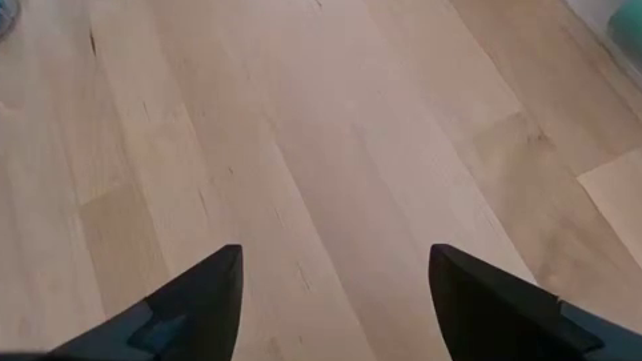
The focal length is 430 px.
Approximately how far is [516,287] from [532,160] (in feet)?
0.613

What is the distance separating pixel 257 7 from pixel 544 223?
0.232 meters

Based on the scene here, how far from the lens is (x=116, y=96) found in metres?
0.307

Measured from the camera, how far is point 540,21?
0.270 metres

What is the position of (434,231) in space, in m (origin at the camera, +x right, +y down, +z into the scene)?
(0.063, 0.028, 0.243)

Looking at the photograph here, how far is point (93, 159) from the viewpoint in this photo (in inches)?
11.60

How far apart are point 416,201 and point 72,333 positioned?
0.225 metres

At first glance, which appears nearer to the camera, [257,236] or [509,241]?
[509,241]

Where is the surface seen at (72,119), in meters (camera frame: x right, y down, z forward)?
(-0.181, -0.045, 0.308)

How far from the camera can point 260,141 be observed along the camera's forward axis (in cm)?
27.7

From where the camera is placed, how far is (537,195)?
0.240m

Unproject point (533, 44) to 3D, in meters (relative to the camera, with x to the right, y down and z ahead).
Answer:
(0.127, -0.081, 0.266)

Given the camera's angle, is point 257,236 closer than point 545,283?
No

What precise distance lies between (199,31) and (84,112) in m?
0.102

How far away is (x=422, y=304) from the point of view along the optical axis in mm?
232

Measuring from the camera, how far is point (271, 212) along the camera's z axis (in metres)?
0.262

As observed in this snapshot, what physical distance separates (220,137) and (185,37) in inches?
3.44

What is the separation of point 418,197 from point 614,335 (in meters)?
0.187

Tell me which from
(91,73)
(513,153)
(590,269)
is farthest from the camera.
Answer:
(91,73)

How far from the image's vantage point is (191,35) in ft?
1.024

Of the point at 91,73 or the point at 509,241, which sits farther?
the point at 91,73

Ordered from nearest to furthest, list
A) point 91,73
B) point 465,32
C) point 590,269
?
1. point 590,269
2. point 465,32
3. point 91,73

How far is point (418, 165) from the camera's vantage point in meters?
0.256
